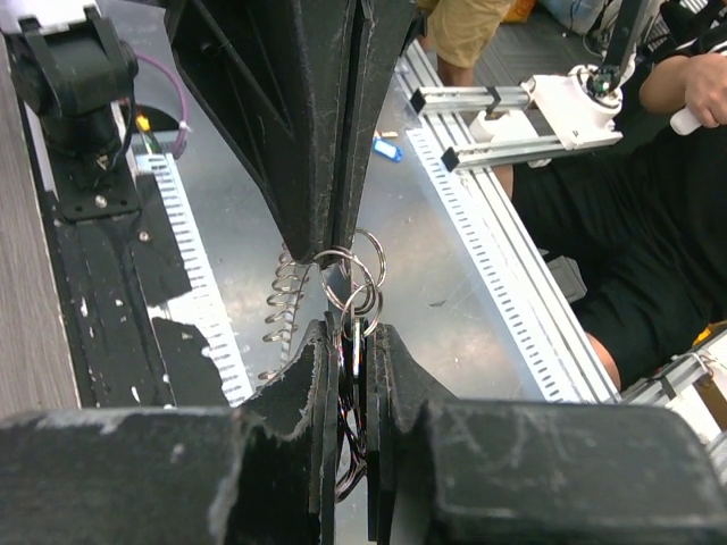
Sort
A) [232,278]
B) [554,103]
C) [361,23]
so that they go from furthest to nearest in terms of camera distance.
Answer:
[554,103], [232,278], [361,23]

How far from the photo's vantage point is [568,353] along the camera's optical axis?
602 millimetres

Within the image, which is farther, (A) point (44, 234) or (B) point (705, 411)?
(B) point (705, 411)

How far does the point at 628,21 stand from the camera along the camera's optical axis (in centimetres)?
65.5

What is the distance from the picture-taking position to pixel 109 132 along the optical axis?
44.9 centimetres

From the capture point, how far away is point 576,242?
90.3 cm

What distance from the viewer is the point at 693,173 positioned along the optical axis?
784 millimetres

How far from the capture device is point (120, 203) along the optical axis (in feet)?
1.49

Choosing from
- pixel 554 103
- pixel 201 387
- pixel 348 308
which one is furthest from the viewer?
pixel 554 103

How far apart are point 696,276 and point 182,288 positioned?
870 millimetres

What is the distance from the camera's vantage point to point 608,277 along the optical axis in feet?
2.81

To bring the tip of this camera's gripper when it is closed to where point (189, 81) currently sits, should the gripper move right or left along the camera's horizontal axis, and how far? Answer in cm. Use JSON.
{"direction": "left", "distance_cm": 5.1}

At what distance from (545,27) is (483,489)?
11.468 ft

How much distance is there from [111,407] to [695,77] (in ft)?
3.06

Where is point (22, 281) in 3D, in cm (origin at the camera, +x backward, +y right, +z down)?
(-39.5, -30.7, 0.5)

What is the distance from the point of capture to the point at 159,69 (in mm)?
548

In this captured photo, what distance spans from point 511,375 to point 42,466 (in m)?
0.57

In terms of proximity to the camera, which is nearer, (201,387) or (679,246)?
(201,387)

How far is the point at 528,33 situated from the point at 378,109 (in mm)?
3190

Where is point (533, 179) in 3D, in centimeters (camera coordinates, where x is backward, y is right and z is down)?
(-86.5, 32.9, -18.5)

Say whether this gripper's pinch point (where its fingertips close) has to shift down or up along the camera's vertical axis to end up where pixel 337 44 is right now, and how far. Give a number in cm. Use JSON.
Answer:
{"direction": "up", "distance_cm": 7.5}

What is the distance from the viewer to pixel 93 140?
43.9 cm

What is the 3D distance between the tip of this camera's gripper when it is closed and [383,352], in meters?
0.04

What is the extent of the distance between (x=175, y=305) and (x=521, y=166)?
2.263 feet

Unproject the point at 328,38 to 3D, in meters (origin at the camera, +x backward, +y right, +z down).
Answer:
(-0.107, -0.009, -0.057)

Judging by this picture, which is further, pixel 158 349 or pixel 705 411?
pixel 705 411

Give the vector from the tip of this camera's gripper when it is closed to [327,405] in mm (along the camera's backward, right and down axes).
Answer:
(72, -3, 5)
